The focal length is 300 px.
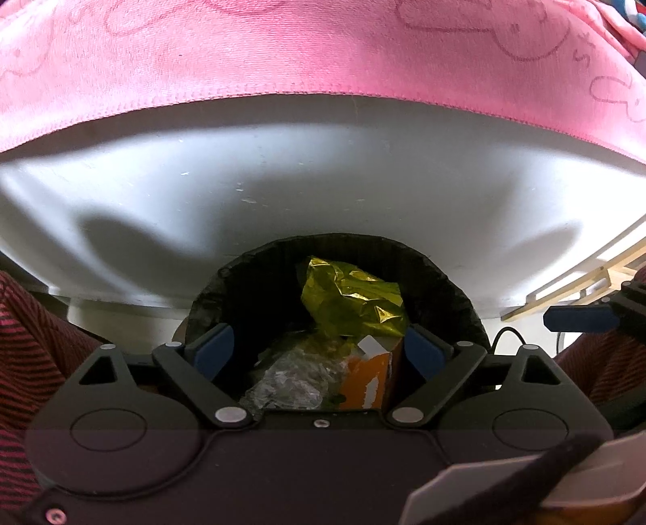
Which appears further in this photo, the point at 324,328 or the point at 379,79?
the point at 324,328

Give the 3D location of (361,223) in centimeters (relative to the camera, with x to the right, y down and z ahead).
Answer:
(4.4, -3.6, 33.3)

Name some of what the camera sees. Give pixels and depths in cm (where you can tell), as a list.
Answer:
- pink towel [323, 48]: 11.7 cm
- orange packet [367, 379]: 32.2 cm
- white table [323, 181]: 27.6 cm
- wooden rack [585, 282]
- black liner [363, 242]: 31.4 cm
- crumpled gold foil wrapper [351, 299]: 30.3 cm

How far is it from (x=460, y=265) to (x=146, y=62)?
0.46m

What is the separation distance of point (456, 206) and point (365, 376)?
0.21 m

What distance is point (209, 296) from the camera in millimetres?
285

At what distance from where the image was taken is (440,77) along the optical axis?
4.98 inches

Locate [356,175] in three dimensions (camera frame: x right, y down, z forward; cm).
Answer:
(3.2, -7.3, 26.9)

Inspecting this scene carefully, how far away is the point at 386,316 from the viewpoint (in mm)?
325

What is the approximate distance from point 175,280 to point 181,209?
0.698ft

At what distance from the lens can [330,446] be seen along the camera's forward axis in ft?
0.16

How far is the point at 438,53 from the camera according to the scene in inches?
4.59

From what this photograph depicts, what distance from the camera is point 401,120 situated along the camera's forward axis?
213 mm

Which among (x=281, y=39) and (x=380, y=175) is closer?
(x=281, y=39)

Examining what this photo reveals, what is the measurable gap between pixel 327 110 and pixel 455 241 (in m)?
0.25

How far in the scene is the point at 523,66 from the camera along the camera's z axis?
0.11 m

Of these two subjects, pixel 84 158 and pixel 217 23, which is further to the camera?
pixel 84 158

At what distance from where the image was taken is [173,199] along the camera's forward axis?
0.29 m
